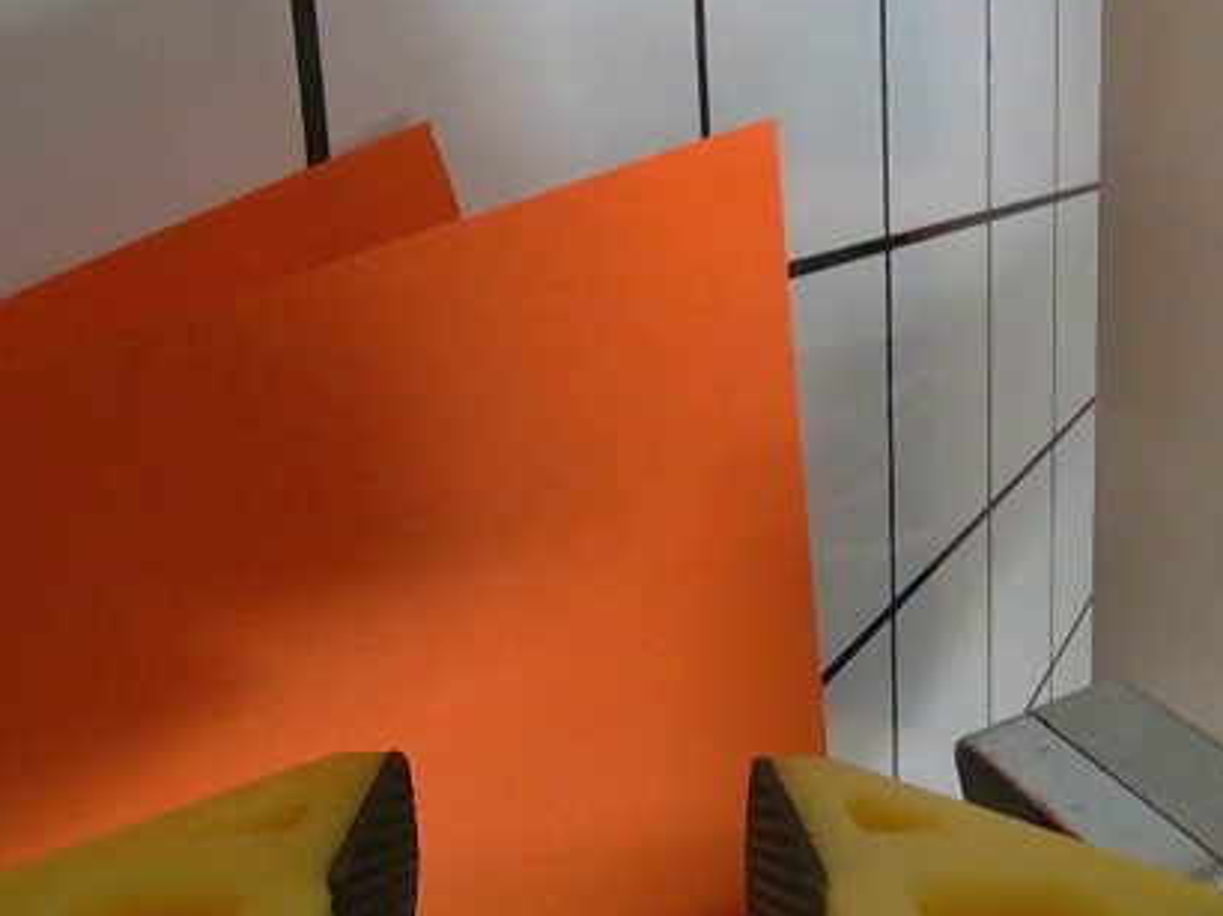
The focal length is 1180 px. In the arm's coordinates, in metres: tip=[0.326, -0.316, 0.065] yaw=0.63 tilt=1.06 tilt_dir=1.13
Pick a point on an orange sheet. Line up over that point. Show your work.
Orange sheet: pixel (445, 496)
Where the gripper would land: (237, 719)
Error right in the image ~ 0.017 m
Error up in the image ~ 0.021 m
Image right, in the arm's axes = (cos(yaw), sin(yaw)) = (cos(0.63), sin(0.63)) = (0.808, 0.589)
Image up, in the arm's axes = (-sin(yaw), cos(yaw)) = (-0.589, 0.808)
Move = error right * image right + error up * image up = 0.017 * (0.808, 0.589) + 0.021 * (-0.589, 0.808) = (0.001, 0.027) m
Target = tip + move = (0.326, -0.316) + (0.001, 0.027) = (0.327, -0.289) m
Length of the move = sqrt(0.001**2 + 0.027**2) = 0.027 m
Lined up before moving (within 0.02 m)? 0.027 >= 0.02, so no
